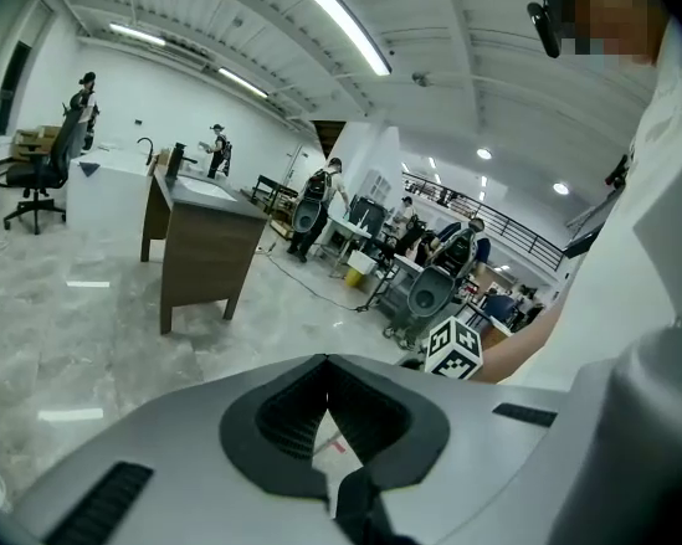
The depth of the spot at [334, 251] is 3.2 metres.
In camera coordinates, the spot at [396, 318] has a depth of 2.0 metres.
In this image, the depth of the spot at [334, 273] is roughly 2.9 metres.
Out of the spot at [395, 126] and the spot at [158, 251], the one further from the camera is the spot at [395, 126].
The distance separating the spot at [334, 273] and the spot at [395, 126] is roughly 2.8 metres.
Of the spot at [368, 191] and the spot at [157, 309], the one nearer the lens is the spot at [157, 309].
